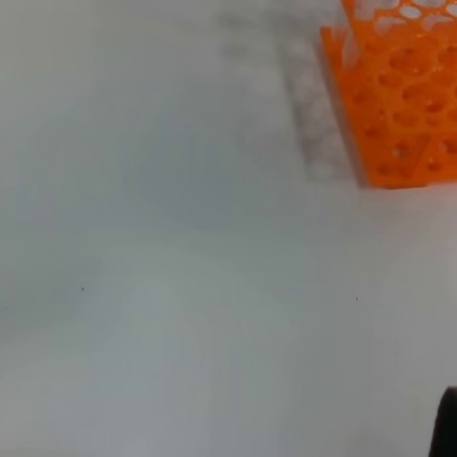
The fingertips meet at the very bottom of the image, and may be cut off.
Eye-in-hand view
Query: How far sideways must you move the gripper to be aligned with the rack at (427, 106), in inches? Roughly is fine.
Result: right 7 in
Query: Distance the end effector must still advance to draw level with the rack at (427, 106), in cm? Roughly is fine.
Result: around 38 cm
